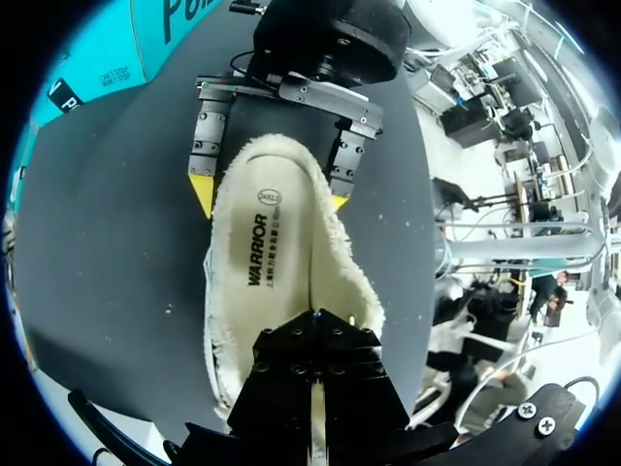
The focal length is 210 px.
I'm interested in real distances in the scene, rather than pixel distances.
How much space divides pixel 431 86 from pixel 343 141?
71.54 inches

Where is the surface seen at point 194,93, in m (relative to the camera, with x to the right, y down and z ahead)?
(-0.125, -0.149, 0.143)

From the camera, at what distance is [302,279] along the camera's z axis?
14.9 cm

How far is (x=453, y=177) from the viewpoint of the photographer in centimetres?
162.9

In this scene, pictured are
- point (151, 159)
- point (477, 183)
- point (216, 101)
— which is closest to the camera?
point (216, 101)

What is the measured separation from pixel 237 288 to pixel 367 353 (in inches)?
3.89

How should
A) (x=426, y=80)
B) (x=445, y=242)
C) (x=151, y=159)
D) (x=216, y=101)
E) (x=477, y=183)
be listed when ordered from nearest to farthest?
1. (x=216, y=101)
2. (x=151, y=159)
3. (x=445, y=242)
4. (x=426, y=80)
5. (x=477, y=183)

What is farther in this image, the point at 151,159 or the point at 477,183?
the point at 477,183

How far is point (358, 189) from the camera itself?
21.5 centimetres

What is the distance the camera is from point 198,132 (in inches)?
4.15

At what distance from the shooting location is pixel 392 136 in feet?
0.818

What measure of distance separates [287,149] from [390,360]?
271mm

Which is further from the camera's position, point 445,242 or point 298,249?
point 445,242

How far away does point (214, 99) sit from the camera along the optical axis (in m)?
0.099

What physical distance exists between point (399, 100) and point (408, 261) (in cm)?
26.8

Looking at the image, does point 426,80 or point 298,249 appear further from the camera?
point 426,80

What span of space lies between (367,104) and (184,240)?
174mm

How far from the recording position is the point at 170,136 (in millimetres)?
136

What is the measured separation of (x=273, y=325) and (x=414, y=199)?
0.775 ft

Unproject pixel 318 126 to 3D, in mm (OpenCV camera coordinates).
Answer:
(3, -122, 200)

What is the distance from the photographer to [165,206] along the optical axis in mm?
135

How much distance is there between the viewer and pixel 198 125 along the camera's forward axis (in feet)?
0.340

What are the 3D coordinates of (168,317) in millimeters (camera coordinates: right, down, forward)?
(-124, 66, 130)
